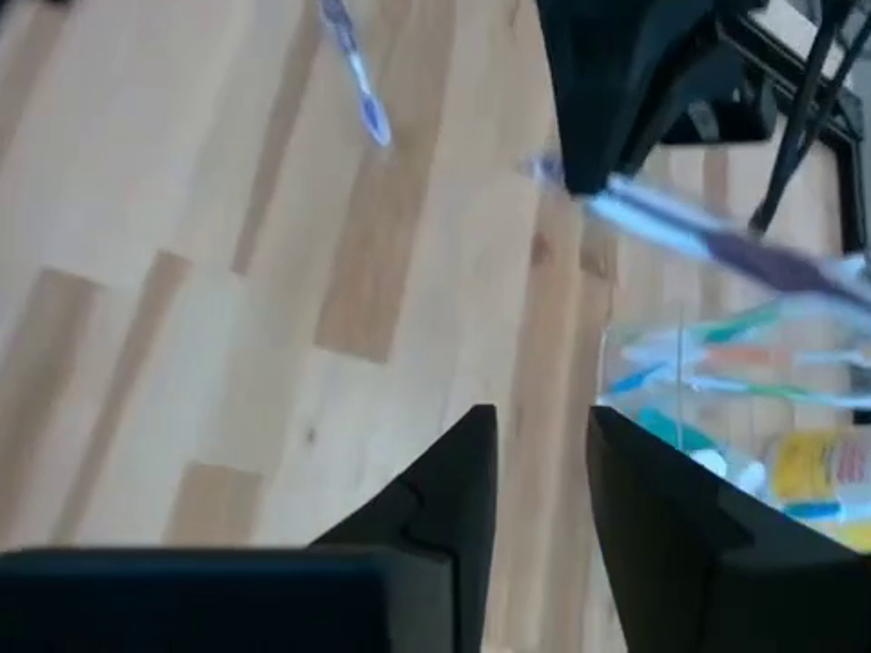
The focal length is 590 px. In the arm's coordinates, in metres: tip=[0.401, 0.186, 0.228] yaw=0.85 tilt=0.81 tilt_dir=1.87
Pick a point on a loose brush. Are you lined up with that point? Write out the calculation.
Loose brush: pixel (376, 122)
Going straight down, the gripper lands at: (283, 481)
Gap right in the picture ≈ 0.032 m
Gap up in the picture ≈ 0.227 m
Picture right, in the arm's axes = (cos(yaw), sin(yaw)) = (cos(0.85), sin(0.85)) = (0.660, 0.751)
Picture up, in the arm's axes = (-sin(yaw), cos(yaw)) = (-0.751, 0.660)
Move = gap right · picture right + gap up · picture up = 0.032 · (0.660, 0.751) + 0.227 · (-0.751, 0.660) = (-0.149, 0.174) m
Target = tip + move = (0.401, 0.186) + (-0.149, 0.174) = (0.252, 0.360) m
Length of the move = √((-0.149)² + 0.174²) = 0.229 m
Lined up (within 0.02 m)? 0.229 ≥ 0.02, so no
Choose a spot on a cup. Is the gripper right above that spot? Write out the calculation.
Cup: pixel (757, 390)
Going straight down, the gripper lands at: (283, 481)
Gap right in the picture ≈ 0.271 m
Gap up in the picture ≈ 0.061 m
Picture right, in the arm's axes = (cos(yaw), sin(yaw)) = (cos(0.85), sin(0.85)) = (0.660, 0.751)
Picture up, in the arm's axes = (-sin(yaw), cos(yaw)) = (-0.751, 0.660)
Move = gap right · picture right + gap up · picture up = 0.271 · (0.660, 0.751) + 0.061 · (-0.751, 0.660) = (0.133, 0.244) m
Target = tip + move = (0.401, 0.186) + (0.133, 0.244) = (0.534, 0.430) m
Length of the move = √(0.133² + 0.244²) = 0.278 m
Lined up (within 0.02 m)? 0.278 ≥ 0.02, so no
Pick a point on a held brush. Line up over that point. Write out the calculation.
Held brush: pixel (757, 263)
Going straight down, the gripper lands at: (283, 481)
Gap right in the picture ≈ 0.077 m
Gap up in the picture ≈ 0.052 m
Picture right, in the arm's axes = (cos(yaw), sin(yaw)) = (cos(0.85), sin(0.85)) = (0.660, 0.751)
Picture up, in the arm's axes = (-sin(yaw), cos(yaw)) = (-0.751, 0.660)
Move = gap right · picture right + gap up · picture up = 0.077 · (0.660, 0.751) + 0.052 · (-0.751, 0.660) = (0.012, 0.092) m
Target = tip + move = (0.401, 0.186) + (0.012, 0.092) = (0.413, 0.278) m
Length of the move = √(0.012² + 0.092²) = 0.093 m
Lined up before the move (within 0.02 m)? 0.093 ≥ 0.02, so no
